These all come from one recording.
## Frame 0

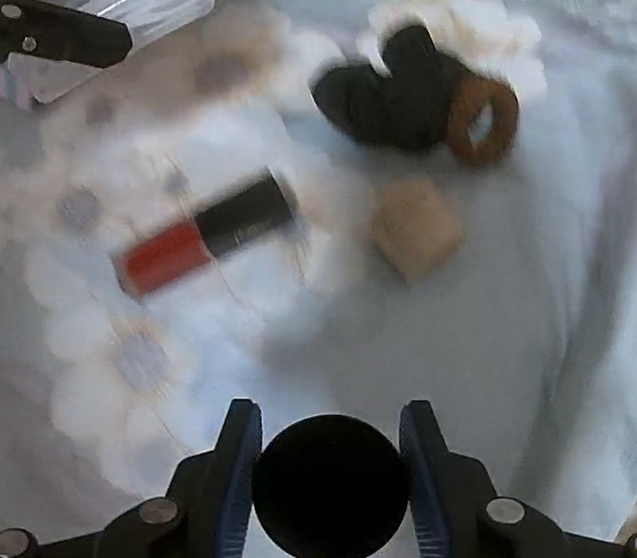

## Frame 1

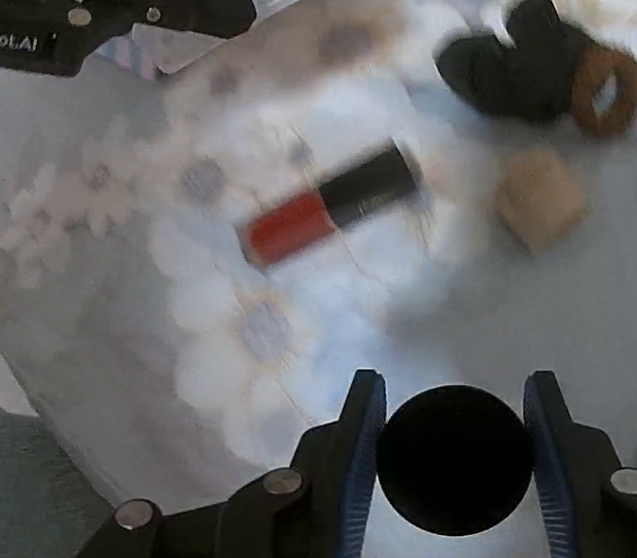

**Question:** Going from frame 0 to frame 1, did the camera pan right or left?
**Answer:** left

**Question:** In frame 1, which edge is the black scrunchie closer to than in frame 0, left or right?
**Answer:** right

